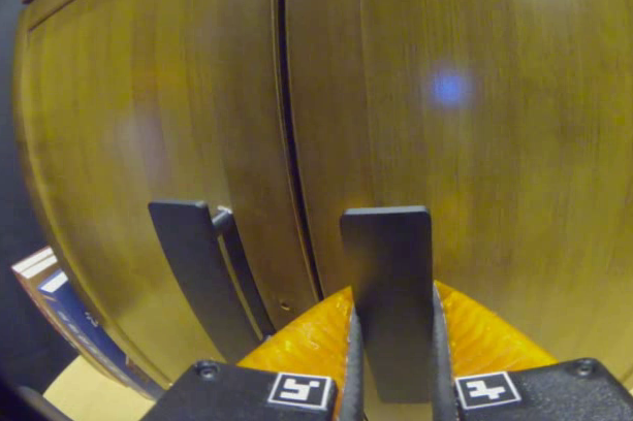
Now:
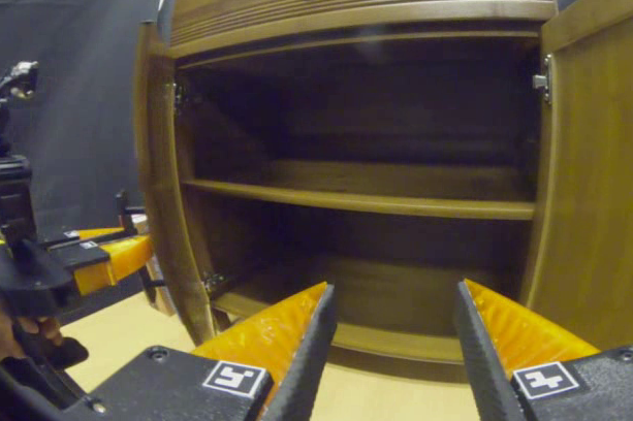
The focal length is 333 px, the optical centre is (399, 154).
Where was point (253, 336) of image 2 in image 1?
on the gripper
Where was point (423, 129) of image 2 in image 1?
hidden
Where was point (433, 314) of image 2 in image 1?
hidden
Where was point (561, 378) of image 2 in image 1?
on the gripper
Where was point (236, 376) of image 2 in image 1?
on the gripper
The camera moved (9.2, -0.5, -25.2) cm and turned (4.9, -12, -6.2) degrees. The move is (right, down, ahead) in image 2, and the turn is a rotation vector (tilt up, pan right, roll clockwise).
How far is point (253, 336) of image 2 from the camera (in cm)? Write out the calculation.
Same point in image 1: it moves with the camera, so can't triangulate
Depth: about 9.3 cm
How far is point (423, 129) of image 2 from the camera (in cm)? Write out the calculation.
Same point in image 1: hidden, so can't triangulate
Depth: about 66.1 cm
